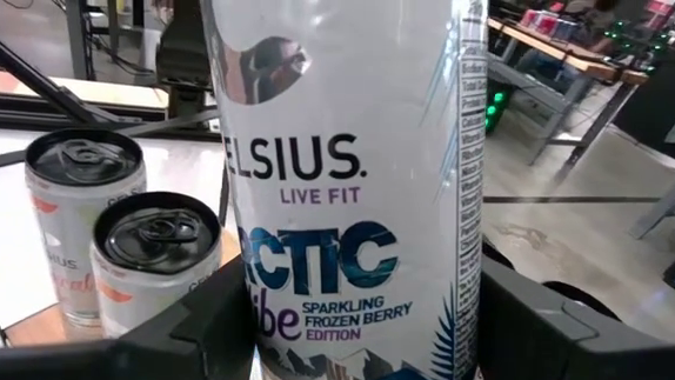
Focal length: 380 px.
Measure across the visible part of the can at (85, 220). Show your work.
True size ≈ 12.1 cm
Edges: (85, 130), (85, 326)
Size in pixels = 326 - 130 = 196 px
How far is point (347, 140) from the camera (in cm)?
6.2
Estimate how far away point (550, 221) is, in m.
2.510
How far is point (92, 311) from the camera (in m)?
0.230
